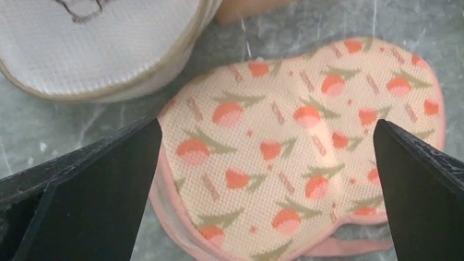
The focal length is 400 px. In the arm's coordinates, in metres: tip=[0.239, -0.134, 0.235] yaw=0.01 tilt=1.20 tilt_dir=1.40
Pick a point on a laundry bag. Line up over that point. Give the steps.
Laundry bag: pixel (265, 178)
Spot straight below the gripper: (171, 157)
Offset right in the image ≈ 0.083 m
Offset up in the image ≈ -0.015 m
Image right, in the arm's axes = (cos(yaw), sin(yaw)) = (cos(0.01), sin(0.01)) = (1.000, 0.010)
Image up, in the arm's axes = (-sin(yaw), cos(yaw)) = (-0.010, 1.000)
Move = offset right × image right + offset up × image up = 0.083 × (1.000, 0.010) + (-0.015) × (-0.010, 1.000) = (0.083, -0.014) m
Goal = tip + move = (0.239, -0.134) + (0.083, -0.014) = (0.322, -0.148) m
Distance to move = √(0.083² + (-0.014)²) = 0.084 m
Lined up before the move (within 0.02 m)? 0.084 ≥ 0.02, so no
